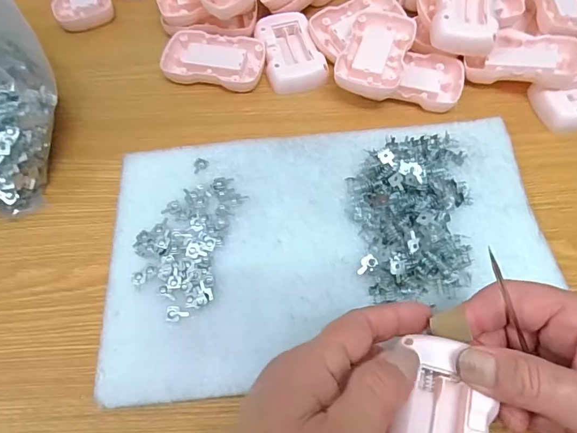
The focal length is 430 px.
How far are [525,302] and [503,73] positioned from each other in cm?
22.9

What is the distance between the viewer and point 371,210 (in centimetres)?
30.6

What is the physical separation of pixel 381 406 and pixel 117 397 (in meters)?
0.167

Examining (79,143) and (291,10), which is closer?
(79,143)

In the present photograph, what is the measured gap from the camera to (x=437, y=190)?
30.4cm

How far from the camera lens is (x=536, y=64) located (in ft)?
1.163

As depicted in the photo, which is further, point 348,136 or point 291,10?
point 291,10

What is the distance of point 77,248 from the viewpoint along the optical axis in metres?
0.317

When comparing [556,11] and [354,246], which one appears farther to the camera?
[556,11]

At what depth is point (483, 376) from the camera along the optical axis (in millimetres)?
196

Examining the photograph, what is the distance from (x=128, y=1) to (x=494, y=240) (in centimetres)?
41.4

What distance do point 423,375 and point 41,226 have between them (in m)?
0.288

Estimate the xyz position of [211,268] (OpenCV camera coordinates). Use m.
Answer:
(-0.053, 0.036, 0.296)

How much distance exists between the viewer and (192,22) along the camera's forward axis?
15.79 inches

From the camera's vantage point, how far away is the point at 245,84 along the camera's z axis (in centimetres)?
38.0

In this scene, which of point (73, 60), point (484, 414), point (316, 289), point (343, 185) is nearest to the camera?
point (484, 414)

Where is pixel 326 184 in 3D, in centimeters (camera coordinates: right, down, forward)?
(2.9, -2.4, 32.6)

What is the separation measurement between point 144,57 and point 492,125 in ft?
1.053

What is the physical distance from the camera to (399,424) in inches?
7.88

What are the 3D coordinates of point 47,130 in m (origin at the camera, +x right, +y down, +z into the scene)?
(-0.183, -0.065, 0.328)

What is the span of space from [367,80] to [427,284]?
0.171 m

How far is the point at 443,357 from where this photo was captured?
0.698ft

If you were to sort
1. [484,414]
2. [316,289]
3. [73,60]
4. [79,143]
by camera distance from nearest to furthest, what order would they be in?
[484,414]
[316,289]
[79,143]
[73,60]
